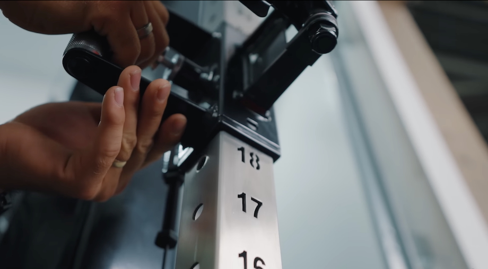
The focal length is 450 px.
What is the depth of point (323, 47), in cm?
41.3
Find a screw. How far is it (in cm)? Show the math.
Pixel: (323, 37)
Opposite edges: (321, 21), (324, 53)
Size in pixels = √((324 − 321)² + (53 − 21)²) = 32 px
True size ≈ 2.9 cm
Distance from the camera = focal length × true size ÷ size in pixels = 450 × 2.9 ÷ 32 = 40.8 cm
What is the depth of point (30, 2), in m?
0.366
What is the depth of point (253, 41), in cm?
54.4
